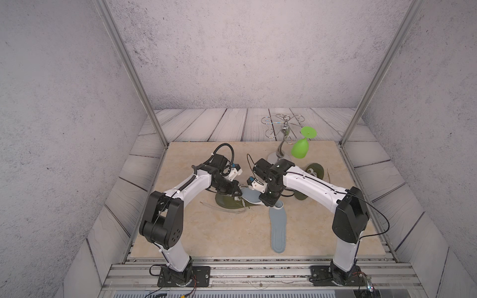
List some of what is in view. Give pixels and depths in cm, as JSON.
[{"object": "aluminium rail base", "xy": [281, 274], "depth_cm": 75.7}, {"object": "hanging green plastic wine glass", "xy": [299, 148], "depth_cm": 96.8}, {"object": "silver metal glass stand", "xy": [286, 122], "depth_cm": 90.1}]
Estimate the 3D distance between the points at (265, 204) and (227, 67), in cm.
66.7
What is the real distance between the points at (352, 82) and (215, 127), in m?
0.797
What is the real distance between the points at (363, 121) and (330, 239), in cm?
68.3
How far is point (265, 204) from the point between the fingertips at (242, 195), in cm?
11.8
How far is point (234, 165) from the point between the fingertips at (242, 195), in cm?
14.4
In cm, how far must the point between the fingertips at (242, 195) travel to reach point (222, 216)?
15.5
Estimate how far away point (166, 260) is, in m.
0.584
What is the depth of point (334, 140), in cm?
125.2
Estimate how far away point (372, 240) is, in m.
0.839
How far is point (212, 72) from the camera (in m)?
0.925
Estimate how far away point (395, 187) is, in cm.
84.8
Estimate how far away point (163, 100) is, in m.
1.040
